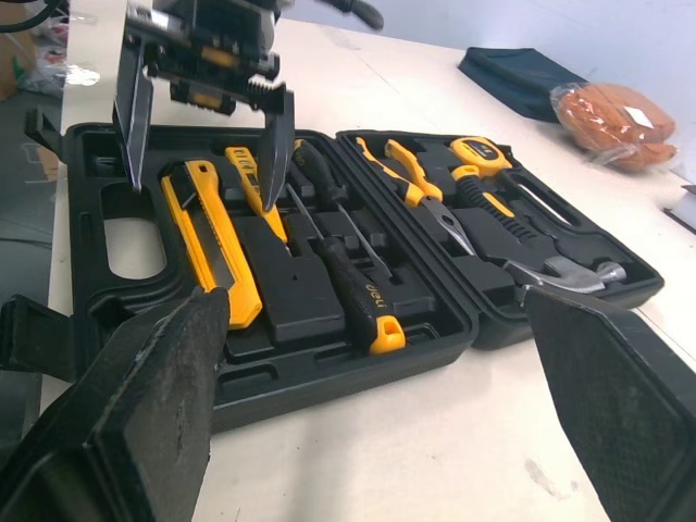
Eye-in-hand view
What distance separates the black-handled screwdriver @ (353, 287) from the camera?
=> roughly 238 millimetres
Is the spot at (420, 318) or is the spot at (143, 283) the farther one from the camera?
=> the spot at (420, 318)
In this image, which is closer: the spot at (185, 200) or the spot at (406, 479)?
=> the spot at (406, 479)
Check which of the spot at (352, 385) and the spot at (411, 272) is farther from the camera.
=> the spot at (411, 272)
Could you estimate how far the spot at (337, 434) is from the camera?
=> roughly 196 millimetres
